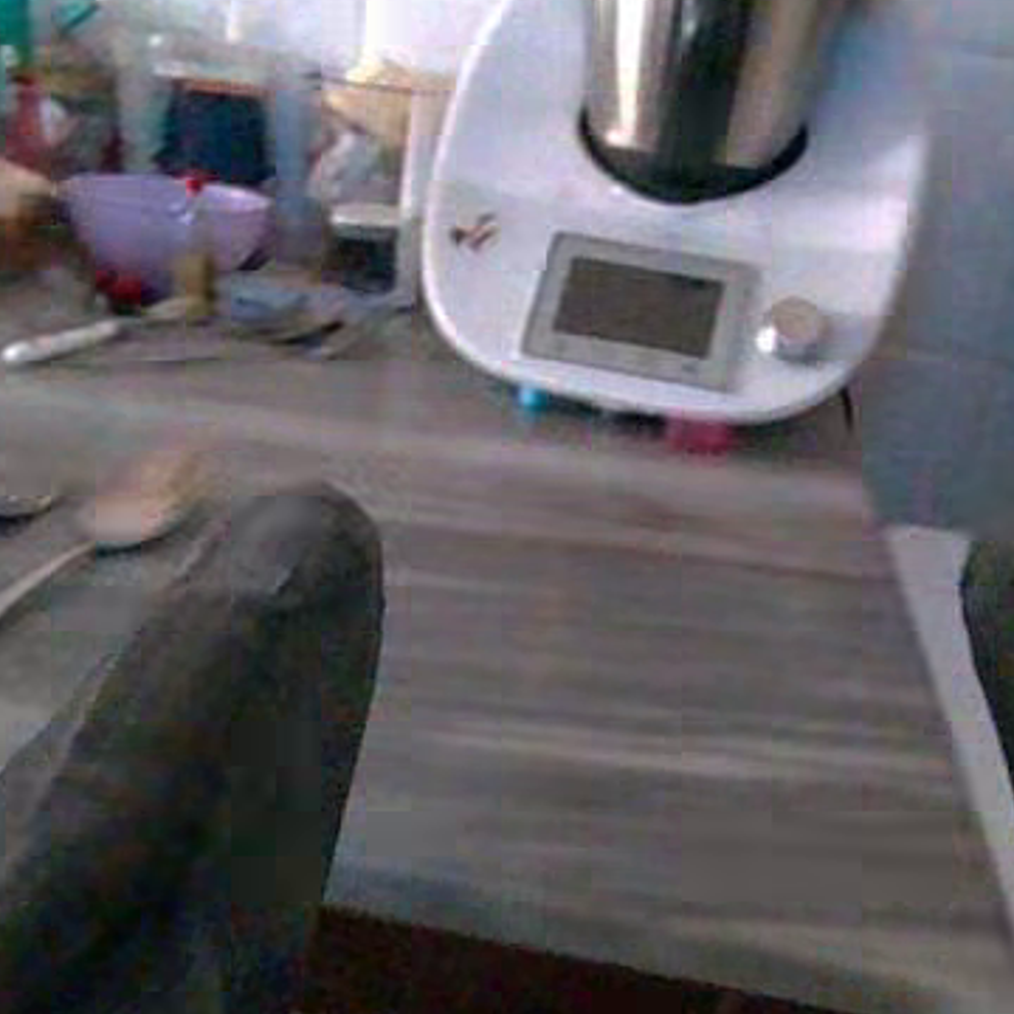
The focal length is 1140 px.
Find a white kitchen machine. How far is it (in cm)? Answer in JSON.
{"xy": [677, 184], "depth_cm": 67.4}
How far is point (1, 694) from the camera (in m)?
0.320
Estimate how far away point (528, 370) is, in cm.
63.3
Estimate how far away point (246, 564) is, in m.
0.081
